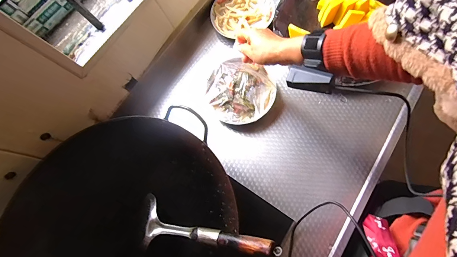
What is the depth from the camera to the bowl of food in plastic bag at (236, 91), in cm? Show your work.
Edges: (205, 91), (277, 91)
Physical size across the view ≈ 17.0 cm
Apparent size = 277 − 205 = 72 px
Focal length ≈ 260 px
Distance from the camera = focal length × physical size / apparent size = 260 × 17.0 / 72 = 61.4 cm
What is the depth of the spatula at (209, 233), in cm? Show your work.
Edges: (142, 239), (280, 248)
Physical size across the view ≈ 22.0 cm
Apparent size = √((280 − 142)² + (248 − 239)²) = 138 px
Distance from the camera = focal length × physical size / apparent size = 260 × 22.0 / 138 = 41.4 cm
